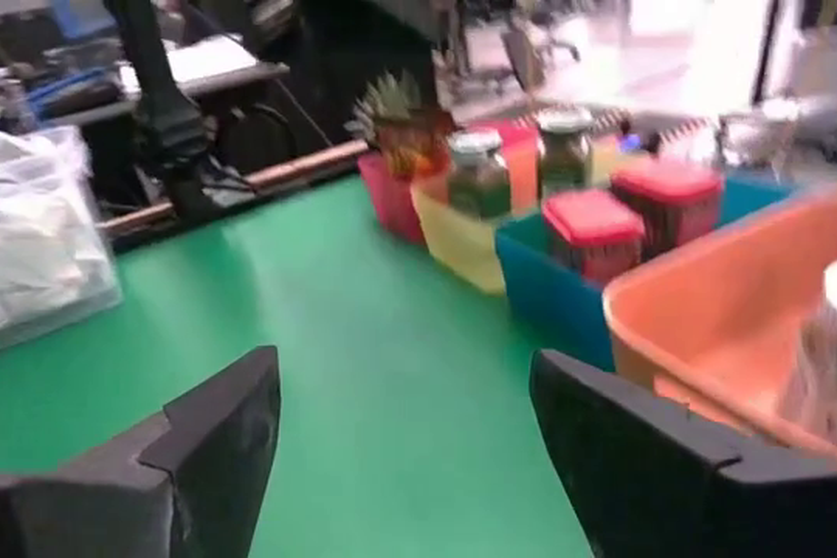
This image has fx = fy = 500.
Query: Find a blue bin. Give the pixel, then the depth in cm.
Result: (541, 293), 35 centimeters
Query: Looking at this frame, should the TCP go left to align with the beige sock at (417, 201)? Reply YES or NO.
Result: I can't answer that: there isn't a beige sock in the photo.
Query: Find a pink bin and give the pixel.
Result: (388, 194)
